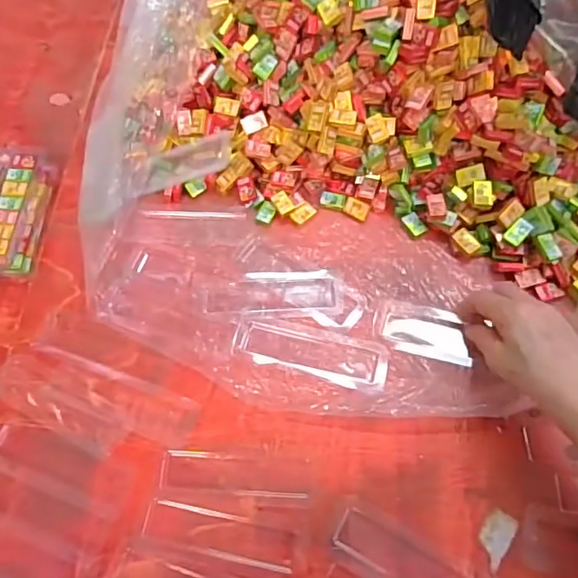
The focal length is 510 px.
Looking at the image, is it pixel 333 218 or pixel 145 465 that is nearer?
pixel 145 465

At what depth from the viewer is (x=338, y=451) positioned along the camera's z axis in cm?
43.5

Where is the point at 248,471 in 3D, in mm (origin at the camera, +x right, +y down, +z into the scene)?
(-35, 156, 428)

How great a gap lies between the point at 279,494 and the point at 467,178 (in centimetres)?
33.8

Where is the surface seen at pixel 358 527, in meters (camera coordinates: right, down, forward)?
(0.056, 0.191, 0.405)

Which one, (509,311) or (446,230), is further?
(446,230)

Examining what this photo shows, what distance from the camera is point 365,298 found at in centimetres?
49.0

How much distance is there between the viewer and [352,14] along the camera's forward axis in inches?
19.16

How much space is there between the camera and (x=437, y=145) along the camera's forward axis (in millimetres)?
495

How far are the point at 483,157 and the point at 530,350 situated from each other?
204mm

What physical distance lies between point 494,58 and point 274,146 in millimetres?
220

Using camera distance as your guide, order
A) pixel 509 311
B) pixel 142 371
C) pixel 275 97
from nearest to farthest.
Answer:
pixel 509 311
pixel 142 371
pixel 275 97

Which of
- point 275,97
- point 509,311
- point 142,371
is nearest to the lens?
point 509,311

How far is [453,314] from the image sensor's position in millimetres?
475

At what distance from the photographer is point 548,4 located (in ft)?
1.615

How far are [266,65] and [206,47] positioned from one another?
0.259ft

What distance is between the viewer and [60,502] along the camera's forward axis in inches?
16.33

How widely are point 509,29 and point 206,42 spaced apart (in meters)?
0.300

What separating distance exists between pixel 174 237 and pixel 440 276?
0.889 feet

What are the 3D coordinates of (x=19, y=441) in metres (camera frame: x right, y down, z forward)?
(-0.236, 0.133, 0.434)

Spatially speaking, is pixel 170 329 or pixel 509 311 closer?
pixel 509 311

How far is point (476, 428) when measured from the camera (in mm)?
440

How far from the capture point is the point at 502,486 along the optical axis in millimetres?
421
